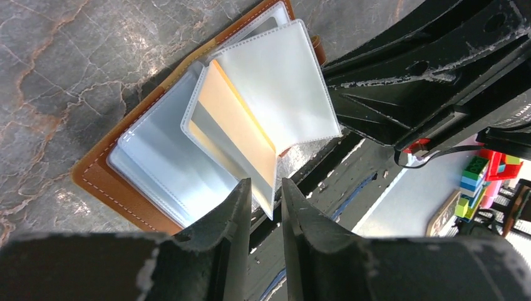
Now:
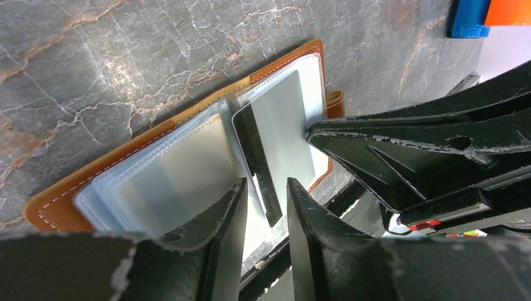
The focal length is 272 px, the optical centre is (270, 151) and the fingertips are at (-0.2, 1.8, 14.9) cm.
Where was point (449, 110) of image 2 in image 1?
[405, 32]
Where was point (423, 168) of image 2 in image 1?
[402, 99]
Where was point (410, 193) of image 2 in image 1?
[396, 125]
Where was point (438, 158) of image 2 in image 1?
[410, 87]
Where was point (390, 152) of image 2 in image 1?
[364, 93]
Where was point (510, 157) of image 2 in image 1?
[470, 67]
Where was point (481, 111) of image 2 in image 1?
[436, 25]
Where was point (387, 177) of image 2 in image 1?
[373, 117]
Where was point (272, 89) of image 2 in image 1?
[239, 44]
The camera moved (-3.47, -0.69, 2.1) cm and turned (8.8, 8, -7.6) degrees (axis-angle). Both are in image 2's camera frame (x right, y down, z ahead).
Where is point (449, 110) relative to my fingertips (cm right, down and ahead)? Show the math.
Same point in image 1: (405, 32)
Lens distortion: small
Corrected for the turn = (405, 32) rotated by (-8.8, -8, 7.6) degrees = (366, 98)
Shift in x = 366 - 449 = -83 px
Pixels from centre = 366 - 270 = 96 px
Depth = (focal length * move right - pixels from centre * move ahead) / shift = (272 * (-3.47) - 96 * 2.1) / (-83) = (-943.84 - 201.6) / (-83) = -1145.44 / (-83) = 13.8 cm
Right of the camera ~ 9.2 cm
Down from the camera ~ -2.1 cm
From the fingertips = (right, down, depth) - fingertips = (9.2, -2.1, 13.8) - (-0.2, 1.8, 14.9) = (9.4, -3.9, -1.1) cm
Between the fingers? no
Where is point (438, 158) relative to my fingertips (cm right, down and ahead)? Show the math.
Same point in image 1: (410, 87)
Lens distortion: small
Corrected for the turn = (410, 87) rotated by (-8.8, -8, 7.6) degrees = (367, 147)
Shift in x = 367 - 438 = -71 px
Pixels from centre = 367 - 270 = 97 px
Depth = (focal length * move right - pixels from centre * move ahead) / shift = (272 * (-3.47) - 97 * 2.1) / (-71) = (-943.84 - 203.7) / (-71) = -1147.54 / (-71) = 16.2 cm
Right of the camera = (x - centre x) * depth / focal length = (438 - 270) * 16.2 / 272 = 10.0 cm
Down from the camera = (y - centre y) * depth / focal length = (158 - 151) * 16.2 / 272 = 0.4 cm
From the fingertips = (right, down, depth) - fingertips = (10.0, 0.4, 16.2) - (-0.2, 1.8, 14.9) = (10.2, -1.4, 1.3) cm
Between the fingers? no
